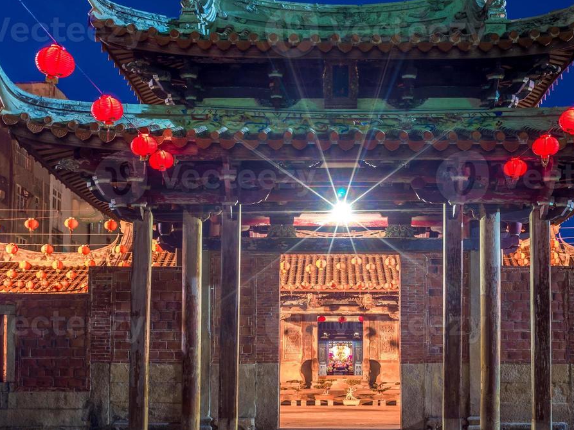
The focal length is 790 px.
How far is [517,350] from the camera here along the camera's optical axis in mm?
13274

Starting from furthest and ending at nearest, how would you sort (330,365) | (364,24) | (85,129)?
(330,365)
(364,24)
(85,129)

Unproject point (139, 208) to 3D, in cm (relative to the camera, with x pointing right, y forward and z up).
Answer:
(-219, 1202, 9)

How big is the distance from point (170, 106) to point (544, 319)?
630 centimetres

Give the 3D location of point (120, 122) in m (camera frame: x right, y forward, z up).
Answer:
(-2.27, 10.98, 1.27)

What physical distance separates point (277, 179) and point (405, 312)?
13.1 feet

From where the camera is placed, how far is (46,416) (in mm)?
13458

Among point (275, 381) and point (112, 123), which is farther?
point (275, 381)

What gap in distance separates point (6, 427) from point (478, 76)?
31.2ft

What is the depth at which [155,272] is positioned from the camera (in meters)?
13.6

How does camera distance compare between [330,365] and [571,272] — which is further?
[330,365]

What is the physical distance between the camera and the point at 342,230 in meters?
20.7

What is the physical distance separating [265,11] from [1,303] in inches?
259

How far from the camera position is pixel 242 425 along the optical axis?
13789mm

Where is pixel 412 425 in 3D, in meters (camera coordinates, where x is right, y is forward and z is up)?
(2.20, 13.82, -3.68)

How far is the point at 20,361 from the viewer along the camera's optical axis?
44.5 ft

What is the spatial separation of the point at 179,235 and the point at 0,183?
96.6ft

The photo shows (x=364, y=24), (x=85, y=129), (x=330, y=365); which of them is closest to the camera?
(x=85, y=129)

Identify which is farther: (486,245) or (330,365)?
(330,365)

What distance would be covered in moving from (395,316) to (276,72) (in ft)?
59.4

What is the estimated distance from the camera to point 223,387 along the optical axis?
37.1 ft

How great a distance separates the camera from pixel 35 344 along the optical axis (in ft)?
44.6

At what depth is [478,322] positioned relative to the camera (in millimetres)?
13011
